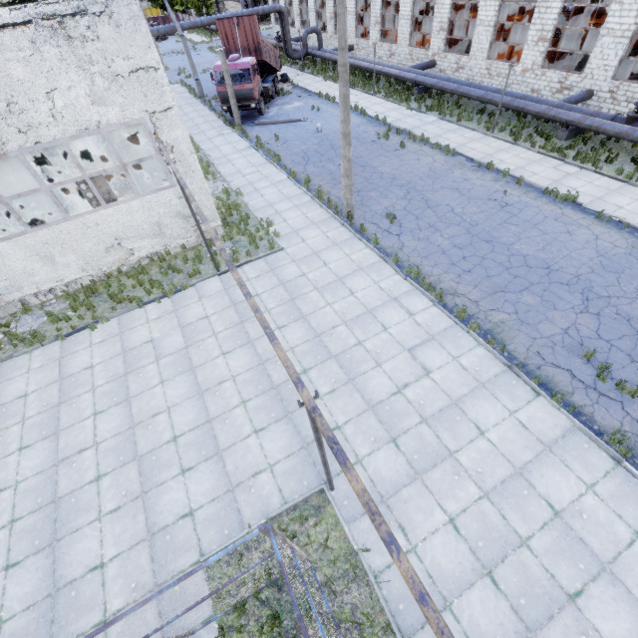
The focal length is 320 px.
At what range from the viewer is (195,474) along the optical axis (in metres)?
8.03

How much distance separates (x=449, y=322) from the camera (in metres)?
10.4

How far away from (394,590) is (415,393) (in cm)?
435

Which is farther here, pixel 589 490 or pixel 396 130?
pixel 396 130

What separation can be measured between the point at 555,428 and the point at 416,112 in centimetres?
2351

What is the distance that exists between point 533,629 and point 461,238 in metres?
11.7

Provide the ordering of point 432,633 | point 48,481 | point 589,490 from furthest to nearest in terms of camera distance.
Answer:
point 48,481 → point 589,490 → point 432,633

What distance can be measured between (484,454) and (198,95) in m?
39.8

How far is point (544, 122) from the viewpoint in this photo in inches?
776

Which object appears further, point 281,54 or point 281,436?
point 281,54

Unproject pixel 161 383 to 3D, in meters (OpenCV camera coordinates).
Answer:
(-4.89, 2.00, 9.93)

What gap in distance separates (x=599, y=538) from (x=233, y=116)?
29590mm

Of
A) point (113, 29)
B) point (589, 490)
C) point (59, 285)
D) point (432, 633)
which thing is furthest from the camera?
point (59, 285)

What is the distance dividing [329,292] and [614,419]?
8674 mm

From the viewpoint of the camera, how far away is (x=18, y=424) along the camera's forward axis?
948cm

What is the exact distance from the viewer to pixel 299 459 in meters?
8.02

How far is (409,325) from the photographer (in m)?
10.4

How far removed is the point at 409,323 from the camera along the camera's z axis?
413 inches

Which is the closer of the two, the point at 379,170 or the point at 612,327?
the point at 612,327

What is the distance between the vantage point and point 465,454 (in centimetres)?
770

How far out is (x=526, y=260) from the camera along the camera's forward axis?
11.9 metres

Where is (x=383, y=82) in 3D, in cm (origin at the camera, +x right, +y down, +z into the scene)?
(586, -2158, 2908)

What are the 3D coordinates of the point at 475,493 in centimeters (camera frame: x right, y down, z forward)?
(349, 391, 714)
